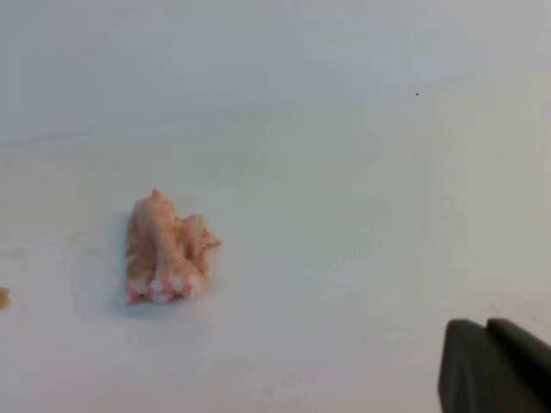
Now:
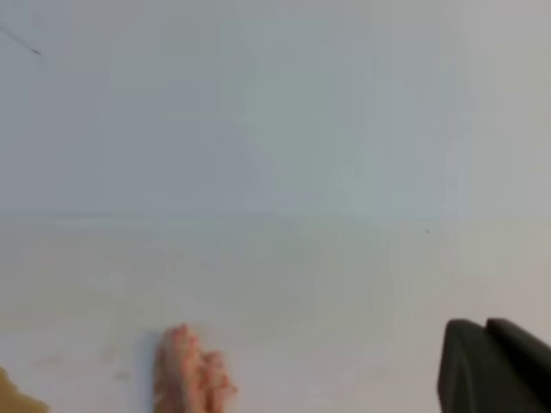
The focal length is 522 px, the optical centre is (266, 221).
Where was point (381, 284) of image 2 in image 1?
[363, 146]
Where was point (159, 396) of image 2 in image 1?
[132, 256]
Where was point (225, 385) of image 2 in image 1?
[207, 238]
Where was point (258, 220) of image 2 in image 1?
[227, 119]
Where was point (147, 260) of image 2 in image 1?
[112, 161]
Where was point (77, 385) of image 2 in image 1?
[43, 260]
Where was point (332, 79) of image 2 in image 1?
out of view
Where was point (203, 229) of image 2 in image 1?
[169, 132]
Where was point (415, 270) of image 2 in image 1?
[396, 132]
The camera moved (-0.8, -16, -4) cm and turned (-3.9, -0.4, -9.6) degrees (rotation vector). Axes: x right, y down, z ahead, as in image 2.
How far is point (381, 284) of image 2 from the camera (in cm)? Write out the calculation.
Match in image 1: (363, 146)
Lens distortion: small
Corrected for the turn = (363, 146) rotated by (3.9, 0.4, 9.6) degrees = (382, 127)
Disparity in y = 127 - 284 = -157 px
Pixels from centre = 127 - 221 = -94 px
Depth = (focal length * move down - pixels from centre * move ahead) / disparity = (522 * (-16) - (-94) * (-4)) / (-157) = (-8352 - 376) / (-157) = -8728 / (-157) = 55.6 cm
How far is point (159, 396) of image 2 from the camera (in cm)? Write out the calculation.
Match in image 1: (132, 256)
Lens distortion: small
Corrected for the turn = (132, 256) rotated by (3.9, 0.4, 9.6) degrees = (135, 198)
Disparity in y = 198 - 396 = -198 px
Pixels from centre = 198 - 221 = -23 px
Depth = (focal length * move down - pixels from centre * move ahead) / disparity = (522 * (-16) - (-23) * (-4)) / (-198) = (-8352 - 92) / (-198) = -8444 / (-198) = 42.6 cm
